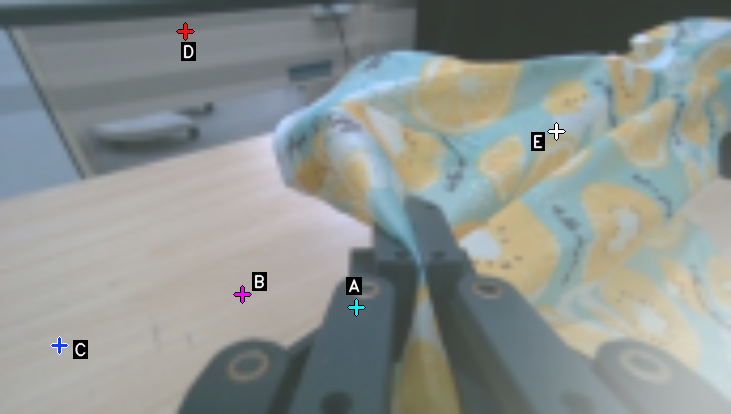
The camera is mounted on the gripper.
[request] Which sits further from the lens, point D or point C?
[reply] That's point D.
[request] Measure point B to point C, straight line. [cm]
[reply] Somewhere around 13.0 centimetres.
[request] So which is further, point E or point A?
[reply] My answer is point E.
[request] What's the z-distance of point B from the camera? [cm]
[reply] 31.2 centimetres from the camera.
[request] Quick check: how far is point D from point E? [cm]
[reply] About 137.3 centimetres, straight-line.
